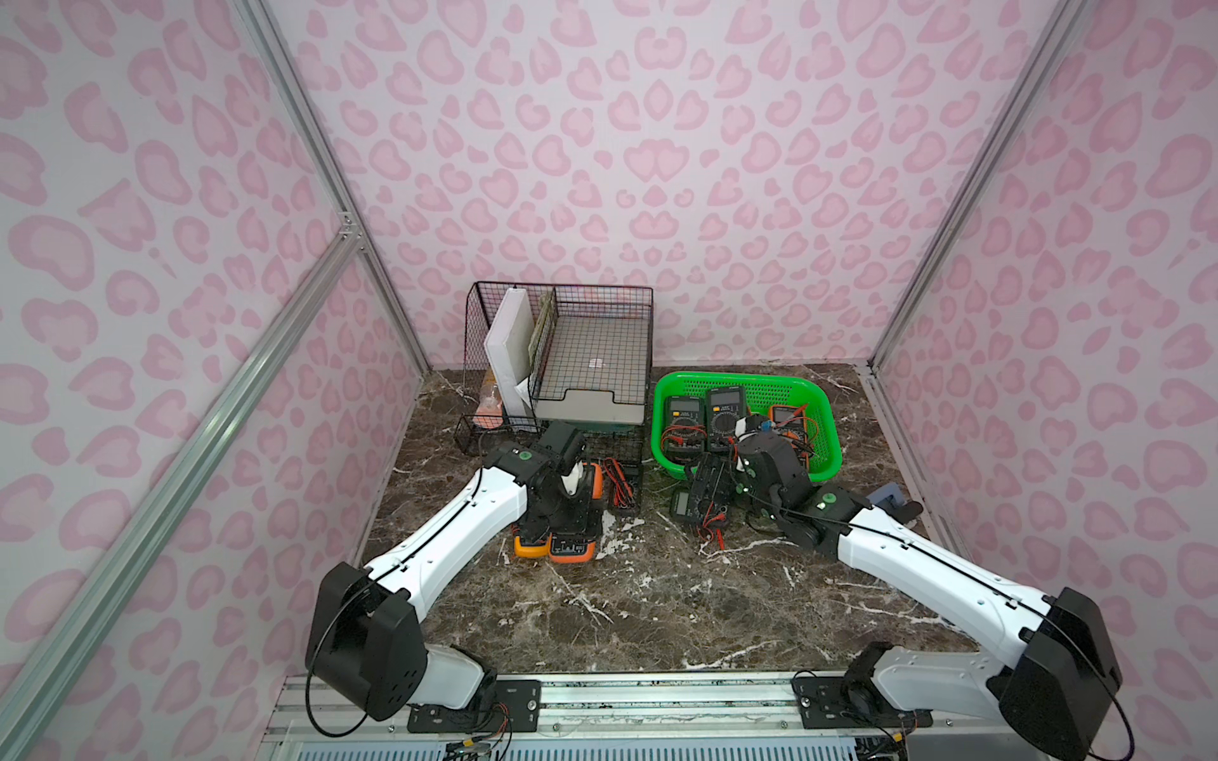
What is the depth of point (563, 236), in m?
1.00
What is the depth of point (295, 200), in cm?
80.8
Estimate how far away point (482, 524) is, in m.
0.51
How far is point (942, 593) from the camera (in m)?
0.47
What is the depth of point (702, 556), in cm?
90.8
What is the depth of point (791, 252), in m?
1.03
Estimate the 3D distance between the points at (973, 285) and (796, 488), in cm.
67.3
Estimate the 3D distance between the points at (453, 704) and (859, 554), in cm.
53.3
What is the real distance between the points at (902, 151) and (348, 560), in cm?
132.2
